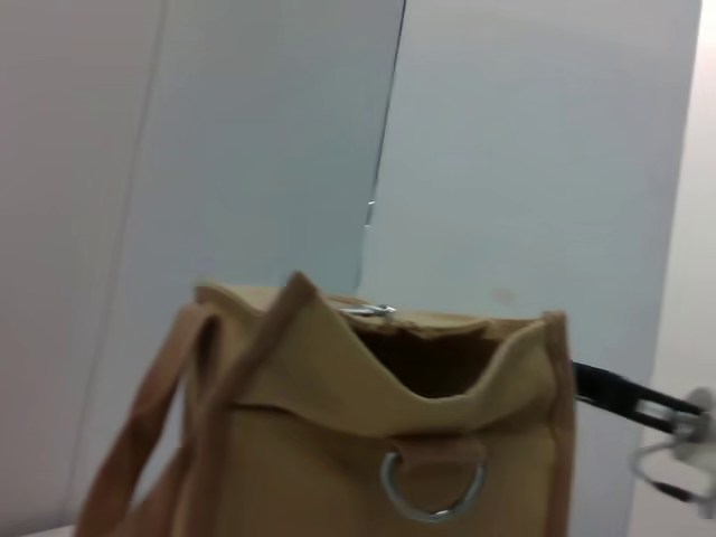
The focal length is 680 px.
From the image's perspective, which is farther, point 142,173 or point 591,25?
point 591,25

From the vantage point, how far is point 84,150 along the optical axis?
602mm

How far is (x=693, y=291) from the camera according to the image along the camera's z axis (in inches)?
45.56

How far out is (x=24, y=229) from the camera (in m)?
0.556

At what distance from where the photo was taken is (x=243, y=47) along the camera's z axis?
767mm

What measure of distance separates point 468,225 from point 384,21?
1.067 feet

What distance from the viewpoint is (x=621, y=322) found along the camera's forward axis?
96.6 centimetres

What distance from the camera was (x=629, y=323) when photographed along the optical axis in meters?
0.965

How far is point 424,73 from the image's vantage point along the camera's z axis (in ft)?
3.369

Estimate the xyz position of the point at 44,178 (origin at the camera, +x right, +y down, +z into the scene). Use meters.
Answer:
(-0.254, -0.077, 0.570)

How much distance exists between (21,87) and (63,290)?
0.555 ft

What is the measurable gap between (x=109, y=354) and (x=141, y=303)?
5.8cm

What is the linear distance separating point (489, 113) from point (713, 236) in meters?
0.427

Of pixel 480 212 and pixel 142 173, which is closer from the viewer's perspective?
pixel 142 173

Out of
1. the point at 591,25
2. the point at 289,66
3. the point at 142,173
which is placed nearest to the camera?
the point at 142,173

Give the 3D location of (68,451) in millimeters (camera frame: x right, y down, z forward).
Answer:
(-248, 159, 607)

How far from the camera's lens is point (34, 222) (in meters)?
0.565

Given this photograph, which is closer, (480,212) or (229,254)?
(229,254)

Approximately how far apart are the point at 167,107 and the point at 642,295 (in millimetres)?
686

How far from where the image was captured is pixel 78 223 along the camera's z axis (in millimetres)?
603

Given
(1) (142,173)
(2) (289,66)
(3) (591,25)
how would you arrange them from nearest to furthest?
1. (1) (142,173)
2. (2) (289,66)
3. (3) (591,25)

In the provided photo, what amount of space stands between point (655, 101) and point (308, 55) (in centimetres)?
50.2

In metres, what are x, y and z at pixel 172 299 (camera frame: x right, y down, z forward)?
(-0.183, 0.029, 0.705)
